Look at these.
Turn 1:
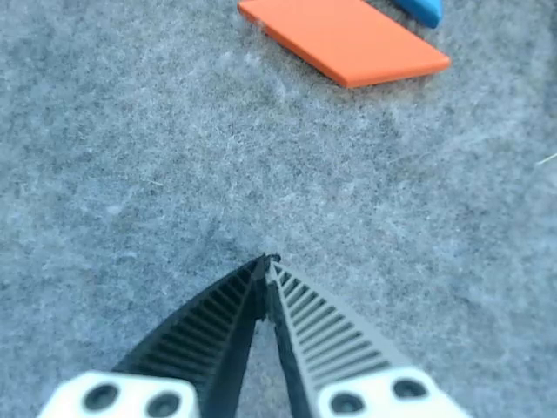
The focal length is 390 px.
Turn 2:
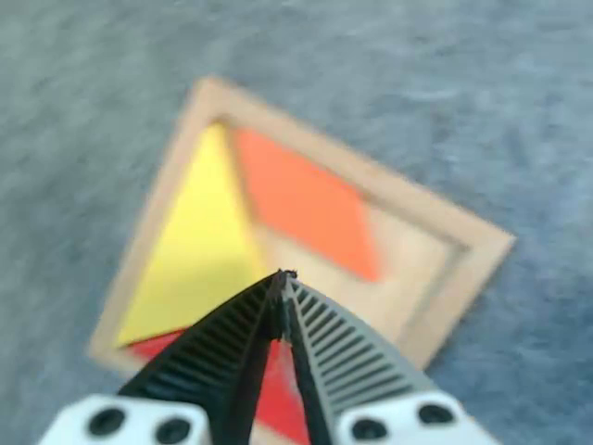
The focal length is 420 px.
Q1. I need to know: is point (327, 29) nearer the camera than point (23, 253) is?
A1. yes

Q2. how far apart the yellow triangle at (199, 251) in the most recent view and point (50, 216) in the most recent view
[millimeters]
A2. That's roughly 71 mm.

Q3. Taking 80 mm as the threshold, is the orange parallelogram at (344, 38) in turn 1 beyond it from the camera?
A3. yes

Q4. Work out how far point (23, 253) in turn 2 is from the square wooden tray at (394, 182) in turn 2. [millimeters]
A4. They're about 161 mm apart.

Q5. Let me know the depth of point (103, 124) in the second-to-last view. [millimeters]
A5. Roughly 148 mm from the viewpoint.

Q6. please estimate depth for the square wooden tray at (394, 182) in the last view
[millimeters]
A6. Approximately 146 mm.

